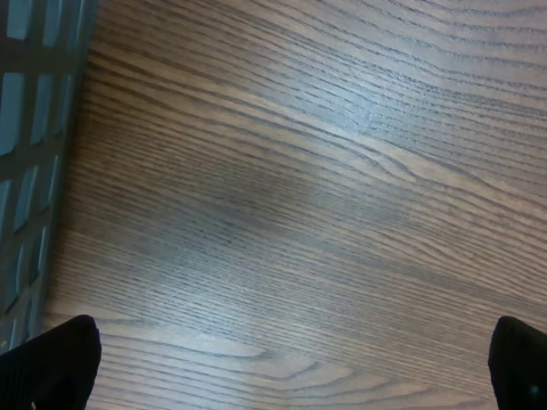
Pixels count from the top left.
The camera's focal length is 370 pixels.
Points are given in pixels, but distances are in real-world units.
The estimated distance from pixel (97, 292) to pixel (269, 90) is 171 millimeters.
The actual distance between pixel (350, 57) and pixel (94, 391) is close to 286 millimeters.
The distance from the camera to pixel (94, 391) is 270 millimeters.
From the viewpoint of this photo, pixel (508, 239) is 250 millimeters away.
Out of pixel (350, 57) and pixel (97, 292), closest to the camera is pixel (350, 57).
